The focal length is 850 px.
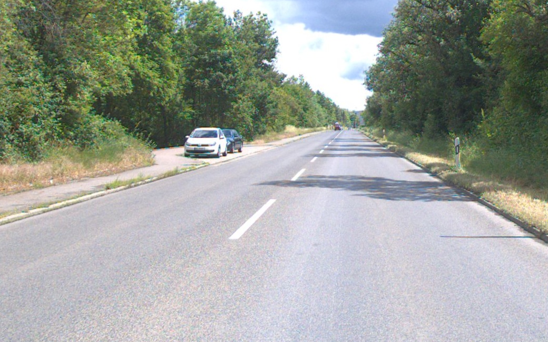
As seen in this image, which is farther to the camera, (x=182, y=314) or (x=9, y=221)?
(x=9, y=221)

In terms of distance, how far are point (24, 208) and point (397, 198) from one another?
24.5 feet

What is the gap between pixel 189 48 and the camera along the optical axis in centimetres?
7670

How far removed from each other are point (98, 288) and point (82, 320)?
151cm

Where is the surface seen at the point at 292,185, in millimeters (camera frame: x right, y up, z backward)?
(465, -345, -21388)

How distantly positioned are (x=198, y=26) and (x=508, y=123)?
51208mm

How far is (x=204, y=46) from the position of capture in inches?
2965

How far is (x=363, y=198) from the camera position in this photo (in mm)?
17530

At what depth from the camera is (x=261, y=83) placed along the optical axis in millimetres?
78844

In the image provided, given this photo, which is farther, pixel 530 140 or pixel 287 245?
pixel 530 140

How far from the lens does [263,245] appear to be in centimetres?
1069

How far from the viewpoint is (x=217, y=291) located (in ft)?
26.1

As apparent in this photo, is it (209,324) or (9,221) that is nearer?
(209,324)

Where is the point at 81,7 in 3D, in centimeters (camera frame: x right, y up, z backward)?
(-632, 519, -2887)

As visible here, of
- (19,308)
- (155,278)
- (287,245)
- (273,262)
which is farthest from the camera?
(287,245)

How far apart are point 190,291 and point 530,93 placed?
24.9m

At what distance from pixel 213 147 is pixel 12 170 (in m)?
21.7

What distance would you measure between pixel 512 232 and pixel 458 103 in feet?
99.6

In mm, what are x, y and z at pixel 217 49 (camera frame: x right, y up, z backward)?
(-5065, 10466, -77234)

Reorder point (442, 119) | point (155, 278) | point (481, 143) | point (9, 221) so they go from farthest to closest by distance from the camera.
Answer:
point (442, 119) > point (481, 143) > point (9, 221) > point (155, 278)

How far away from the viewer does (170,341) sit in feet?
20.7

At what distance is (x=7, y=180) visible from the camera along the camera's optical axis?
21.8m

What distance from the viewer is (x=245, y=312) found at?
711 centimetres
